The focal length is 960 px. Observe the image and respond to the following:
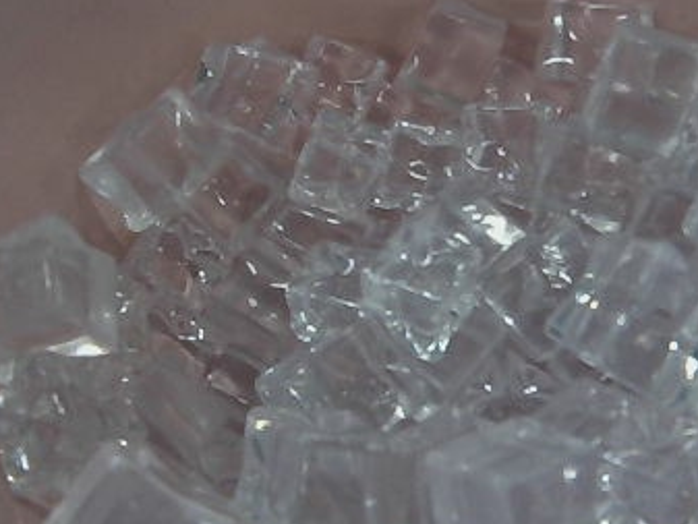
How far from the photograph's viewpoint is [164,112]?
0.742ft

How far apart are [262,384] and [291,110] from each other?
7.2cm

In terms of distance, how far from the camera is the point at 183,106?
0.228m

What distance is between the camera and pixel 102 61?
0.225 m

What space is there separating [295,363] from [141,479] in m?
0.066

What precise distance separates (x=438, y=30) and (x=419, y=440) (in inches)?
4.39

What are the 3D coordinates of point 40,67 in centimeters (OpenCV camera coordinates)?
(-6.8, -4.3, 21.2)

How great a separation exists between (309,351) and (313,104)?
0.070 metres

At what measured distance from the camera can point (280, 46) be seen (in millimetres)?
247

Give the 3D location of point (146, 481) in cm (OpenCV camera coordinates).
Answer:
(-3.0, 3.2, 14.3)

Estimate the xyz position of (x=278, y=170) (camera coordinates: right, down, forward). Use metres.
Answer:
(-0.017, -0.022, 0.235)

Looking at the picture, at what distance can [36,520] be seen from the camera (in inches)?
6.11

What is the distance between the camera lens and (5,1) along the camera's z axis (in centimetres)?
20.2

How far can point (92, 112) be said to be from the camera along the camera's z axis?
0.225m

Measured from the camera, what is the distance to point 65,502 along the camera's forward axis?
14.1 cm

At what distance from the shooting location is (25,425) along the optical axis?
0.170m
